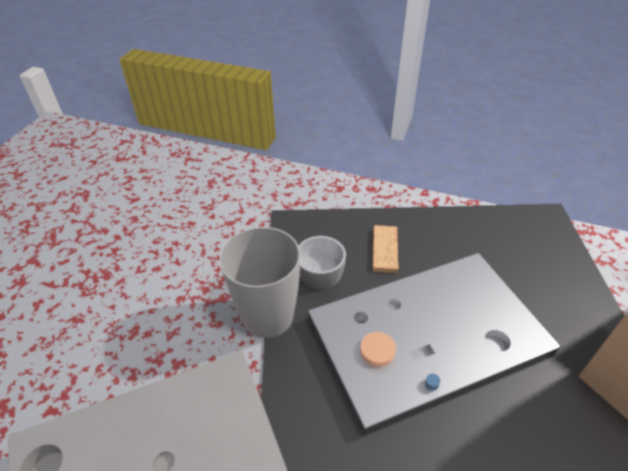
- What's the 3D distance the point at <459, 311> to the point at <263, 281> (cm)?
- 17.8 cm
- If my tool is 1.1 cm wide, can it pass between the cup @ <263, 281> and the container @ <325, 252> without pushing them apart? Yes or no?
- Yes
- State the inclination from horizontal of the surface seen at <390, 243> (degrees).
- 0°
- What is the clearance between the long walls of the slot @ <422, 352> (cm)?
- 1.0 cm
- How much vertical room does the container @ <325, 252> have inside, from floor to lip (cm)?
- 2.1 cm
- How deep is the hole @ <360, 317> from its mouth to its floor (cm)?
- 1.3 cm
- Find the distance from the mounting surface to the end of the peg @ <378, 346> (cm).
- 0.6 cm
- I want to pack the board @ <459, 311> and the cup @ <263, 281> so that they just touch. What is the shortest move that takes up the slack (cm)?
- 1.2 cm
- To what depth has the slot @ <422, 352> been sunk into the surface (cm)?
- 0.7 cm
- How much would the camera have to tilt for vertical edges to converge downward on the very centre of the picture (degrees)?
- 44°
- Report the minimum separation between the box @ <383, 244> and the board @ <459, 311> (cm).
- 1.8 cm
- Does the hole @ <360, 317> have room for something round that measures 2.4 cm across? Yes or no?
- No
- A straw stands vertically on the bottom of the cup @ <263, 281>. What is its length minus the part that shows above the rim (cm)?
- 7.6 cm
